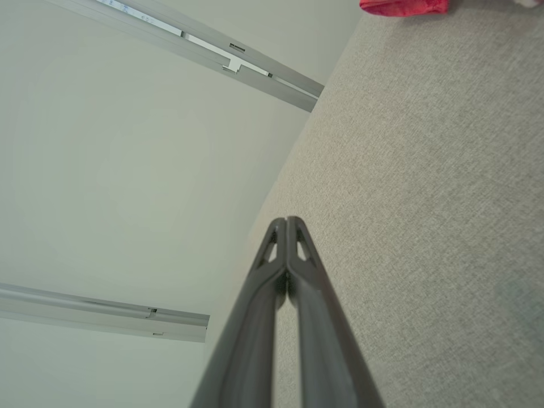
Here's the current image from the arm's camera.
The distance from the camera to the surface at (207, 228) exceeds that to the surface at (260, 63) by 28 cm.
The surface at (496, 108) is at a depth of 15 cm.
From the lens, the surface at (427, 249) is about 17 cm away.
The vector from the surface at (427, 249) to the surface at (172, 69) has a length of 67 cm.
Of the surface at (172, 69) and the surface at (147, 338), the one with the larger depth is the surface at (147, 338).
